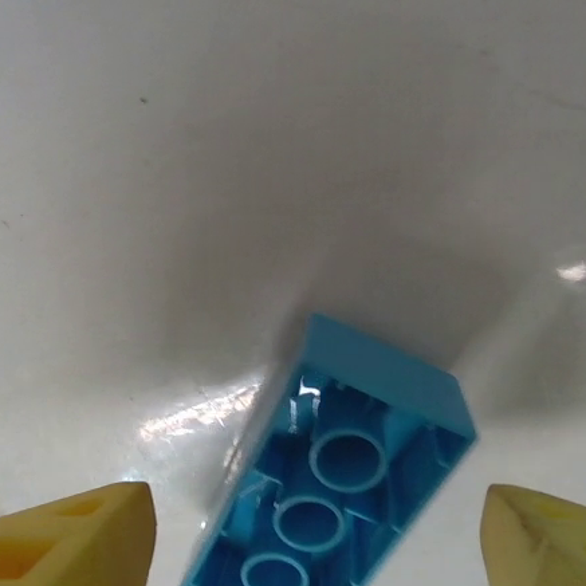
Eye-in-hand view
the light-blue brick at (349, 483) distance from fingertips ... 1 cm
